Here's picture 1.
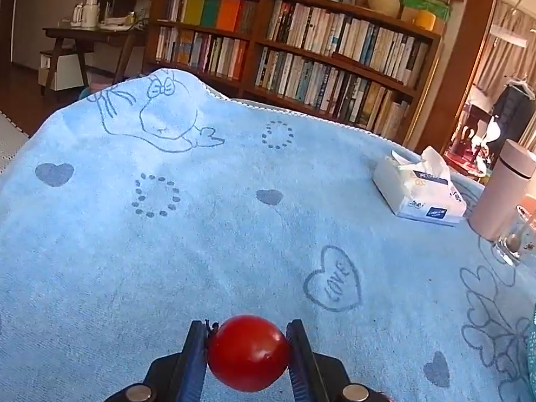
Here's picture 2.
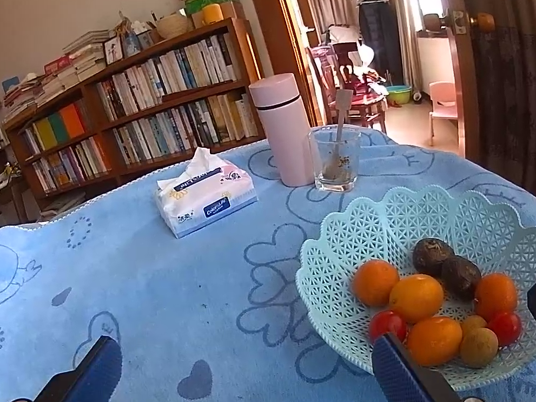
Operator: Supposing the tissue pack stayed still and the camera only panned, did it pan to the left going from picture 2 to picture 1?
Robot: yes
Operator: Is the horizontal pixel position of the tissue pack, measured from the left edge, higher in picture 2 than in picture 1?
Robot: no
